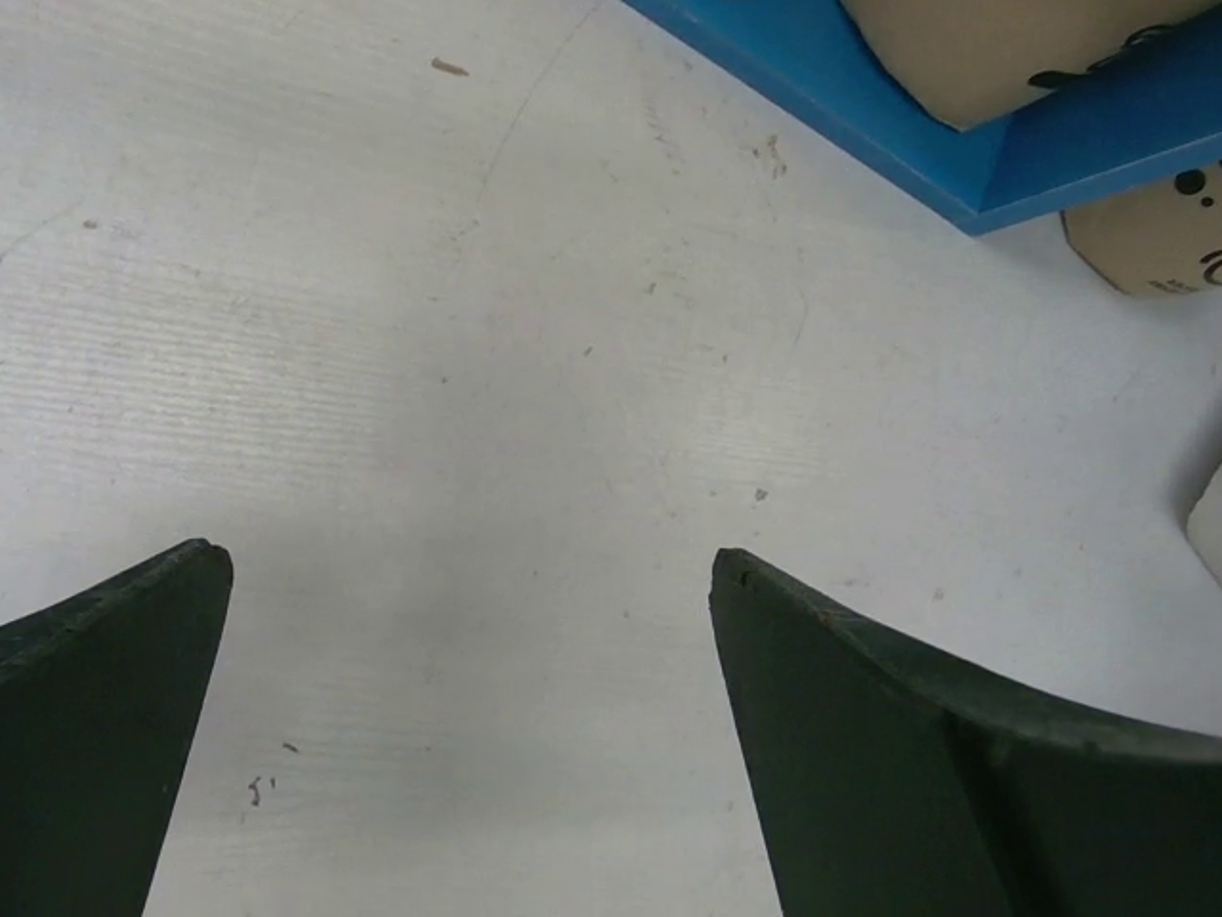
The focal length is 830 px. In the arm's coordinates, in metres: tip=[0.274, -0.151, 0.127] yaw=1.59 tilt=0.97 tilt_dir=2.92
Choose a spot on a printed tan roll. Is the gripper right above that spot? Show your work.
Printed tan roll: at (978, 56)
Going straight down, the gripper lands at: (358, 537)
Gap right in the picture ~ 0.200 m
Gap up in the picture ~ 0.165 m
Picture right, in the arm's axes = (cos(yaw), sin(yaw)) = (cos(1.59), sin(1.59)) = (-0.019, 1.000)
Picture up, in the arm's axes = (-sin(yaw), cos(yaw)) = (-1.000, -0.019)
Move = gap right * picture right + gap up * picture up = 0.200 * (-0.019, 1.000) + 0.165 * (-1.000, -0.019) = (-0.169, 0.197) m
New position = tip + move = (0.274, -0.151) + (-0.169, 0.197) = (0.105, 0.046) m
Distance to move = sqrt((-0.169)**2 + 0.197**2) = 0.260 m
Lined up (within 0.02 m)? 0.260 >= 0.02, so no
